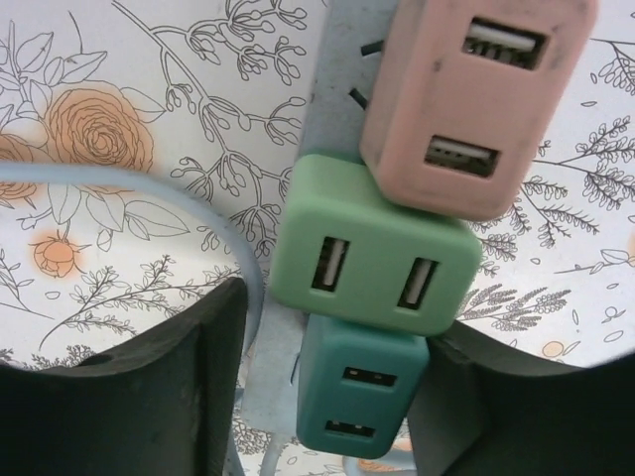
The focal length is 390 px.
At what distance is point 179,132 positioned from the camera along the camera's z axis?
0.139m

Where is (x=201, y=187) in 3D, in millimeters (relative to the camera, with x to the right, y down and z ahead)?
(-43, -19, 148)

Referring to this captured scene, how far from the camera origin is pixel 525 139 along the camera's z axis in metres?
0.072

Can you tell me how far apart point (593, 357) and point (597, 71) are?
125 mm

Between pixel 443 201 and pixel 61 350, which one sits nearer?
pixel 443 201

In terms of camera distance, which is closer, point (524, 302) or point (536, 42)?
point (536, 42)

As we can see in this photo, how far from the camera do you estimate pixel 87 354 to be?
186mm

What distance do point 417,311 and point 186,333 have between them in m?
0.053

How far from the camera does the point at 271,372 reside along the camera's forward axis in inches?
6.01

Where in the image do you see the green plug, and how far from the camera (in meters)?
(371, 248), 0.078 meters

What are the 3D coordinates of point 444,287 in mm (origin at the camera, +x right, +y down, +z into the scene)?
(27, 10, 81)

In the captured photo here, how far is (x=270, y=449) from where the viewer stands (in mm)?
211

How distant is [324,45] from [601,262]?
141 mm

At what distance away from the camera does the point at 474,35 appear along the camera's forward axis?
2.61 inches

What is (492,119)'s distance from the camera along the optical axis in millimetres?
71

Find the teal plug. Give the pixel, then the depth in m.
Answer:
(358,392), 0.093 m

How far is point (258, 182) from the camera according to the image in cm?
14.7

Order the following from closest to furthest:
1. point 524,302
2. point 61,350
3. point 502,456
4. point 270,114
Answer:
point 502,456 < point 270,114 < point 524,302 < point 61,350

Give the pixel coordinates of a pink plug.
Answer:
(467, 98)

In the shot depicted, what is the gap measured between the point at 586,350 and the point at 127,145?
0.701 feet

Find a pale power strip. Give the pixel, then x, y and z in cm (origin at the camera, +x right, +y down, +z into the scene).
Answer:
[331, 79], at (0.5, -4.1, 9.9)
